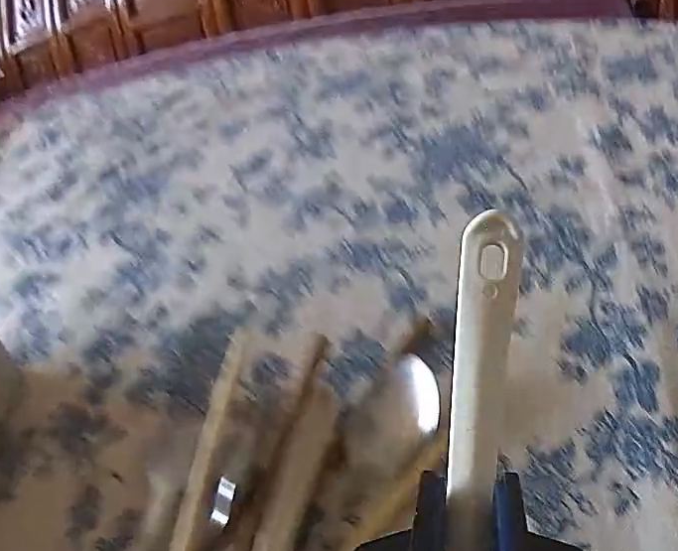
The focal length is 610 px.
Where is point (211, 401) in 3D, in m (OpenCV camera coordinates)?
(-0.051, 0.048, 0.235)

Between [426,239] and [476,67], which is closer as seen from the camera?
[426,239]

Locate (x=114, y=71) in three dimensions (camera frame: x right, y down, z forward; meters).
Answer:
(-0.551, -0.487, 1.342)

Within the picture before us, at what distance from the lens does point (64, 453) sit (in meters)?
0.243

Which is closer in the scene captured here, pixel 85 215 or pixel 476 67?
pixel 85 215

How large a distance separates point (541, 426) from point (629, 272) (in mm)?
92

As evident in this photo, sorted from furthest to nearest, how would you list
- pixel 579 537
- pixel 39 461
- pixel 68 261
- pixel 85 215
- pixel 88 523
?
pixel 85 215 > pixel 68 261 > pixel 39 461 > pixel 88 523 > pixel 579 537

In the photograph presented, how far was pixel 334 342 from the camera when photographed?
254 millimetres

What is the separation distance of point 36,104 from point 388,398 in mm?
1451

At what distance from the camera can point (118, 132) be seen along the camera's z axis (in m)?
0.560

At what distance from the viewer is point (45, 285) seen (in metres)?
0.362

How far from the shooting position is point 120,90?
0.689 m

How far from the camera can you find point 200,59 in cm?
117.5

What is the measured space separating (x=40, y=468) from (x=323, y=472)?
13.6 centimetres

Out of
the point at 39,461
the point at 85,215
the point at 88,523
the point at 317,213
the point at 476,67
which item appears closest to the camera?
the point at 88,523

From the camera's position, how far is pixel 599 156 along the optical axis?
12.83 inches

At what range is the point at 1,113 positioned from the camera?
1434 millimetres

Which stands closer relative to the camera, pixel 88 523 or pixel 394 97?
pixel 88 523

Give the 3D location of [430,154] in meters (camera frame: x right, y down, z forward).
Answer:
(0.054, -0.074, 0.367)

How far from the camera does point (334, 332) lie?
0.851 ft

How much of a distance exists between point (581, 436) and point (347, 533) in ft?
0.276

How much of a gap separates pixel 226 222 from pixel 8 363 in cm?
14.9

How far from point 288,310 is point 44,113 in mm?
639
